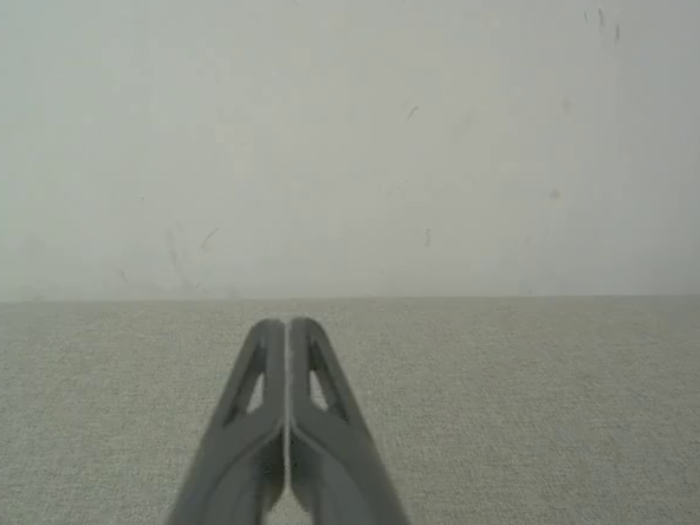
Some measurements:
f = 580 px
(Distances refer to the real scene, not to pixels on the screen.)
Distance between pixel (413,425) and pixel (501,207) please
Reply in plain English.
The distance of pixel (413,425) from pixel (501,207) is about 34.2 cm.

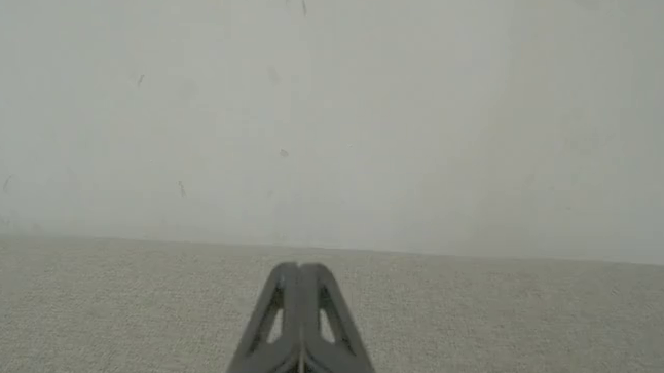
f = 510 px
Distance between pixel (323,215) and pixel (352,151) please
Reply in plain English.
The distance of pixel (323,215) from pixel (352,151) is about 8.7 cm.

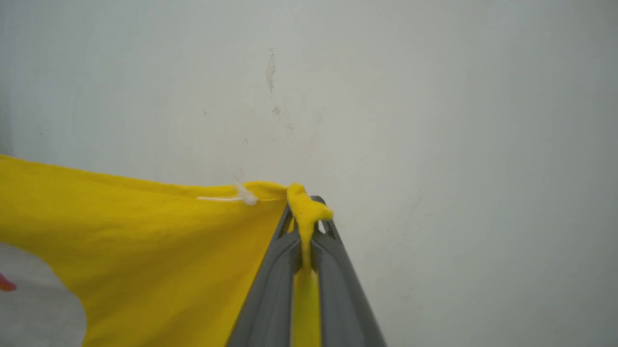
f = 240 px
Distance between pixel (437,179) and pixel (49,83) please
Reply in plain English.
The distance of pixel (437,179) from pixel (49,83) is about 112.6 cm.

